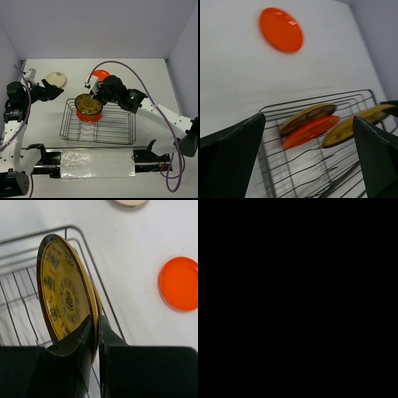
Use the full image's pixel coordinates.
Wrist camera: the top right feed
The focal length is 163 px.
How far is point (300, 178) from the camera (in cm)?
41.2
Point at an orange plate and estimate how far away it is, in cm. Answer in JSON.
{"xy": [310, 131], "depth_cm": 35.1}
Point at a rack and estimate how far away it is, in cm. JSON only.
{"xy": [318, 165], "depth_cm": 45.9}
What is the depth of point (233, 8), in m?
0.436
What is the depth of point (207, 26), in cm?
37.7
